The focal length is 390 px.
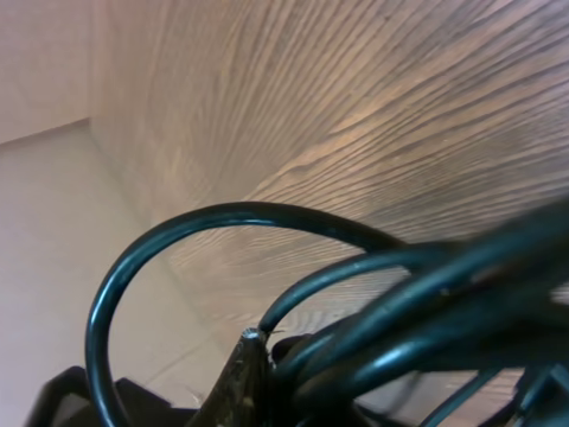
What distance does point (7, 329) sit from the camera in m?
0.811

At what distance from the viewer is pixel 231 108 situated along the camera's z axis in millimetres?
406

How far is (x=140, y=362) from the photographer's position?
91.2 centimetres

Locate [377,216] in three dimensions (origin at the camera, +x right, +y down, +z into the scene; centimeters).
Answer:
(7.5, 0.2, 31.0)

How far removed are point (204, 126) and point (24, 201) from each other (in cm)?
63.8

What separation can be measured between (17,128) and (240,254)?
0.586m

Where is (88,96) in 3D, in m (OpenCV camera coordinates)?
(-0.420, -0.250, 0.829)

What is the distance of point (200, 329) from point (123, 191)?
1.313 feet

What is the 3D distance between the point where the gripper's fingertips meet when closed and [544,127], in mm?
175

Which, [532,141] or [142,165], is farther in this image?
[142,165]

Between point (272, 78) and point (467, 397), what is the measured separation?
30.9 centimetres

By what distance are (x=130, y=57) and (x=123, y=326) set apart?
2.056 feet

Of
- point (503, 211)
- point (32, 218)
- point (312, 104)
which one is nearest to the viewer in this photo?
point (503, 211)

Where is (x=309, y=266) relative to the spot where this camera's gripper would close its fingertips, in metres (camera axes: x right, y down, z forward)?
(0.026, 0.024, 0.335)

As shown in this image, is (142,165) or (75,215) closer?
(142,165)

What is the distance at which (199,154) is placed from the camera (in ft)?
1.711

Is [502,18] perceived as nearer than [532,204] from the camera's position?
Yes

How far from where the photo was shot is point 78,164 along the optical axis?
94.8 cm

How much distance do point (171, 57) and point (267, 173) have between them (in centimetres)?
19.0

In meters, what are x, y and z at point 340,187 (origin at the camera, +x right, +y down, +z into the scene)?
(0.048, -0.022, 0.329)

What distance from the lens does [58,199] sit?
2.986ft

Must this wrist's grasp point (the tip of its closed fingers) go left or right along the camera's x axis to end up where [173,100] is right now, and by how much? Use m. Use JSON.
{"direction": "left", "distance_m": 0.148}

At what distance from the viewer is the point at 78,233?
0.915 metres

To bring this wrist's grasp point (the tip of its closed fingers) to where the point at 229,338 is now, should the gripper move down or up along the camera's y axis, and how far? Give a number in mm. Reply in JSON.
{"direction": "down", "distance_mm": 244}

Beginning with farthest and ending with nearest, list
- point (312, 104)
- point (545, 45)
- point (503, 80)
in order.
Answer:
point (312, 104) > point (503, 80) > point (545, 45)

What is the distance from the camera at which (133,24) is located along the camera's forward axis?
49.7 centimetres

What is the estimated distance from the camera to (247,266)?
0.577 m
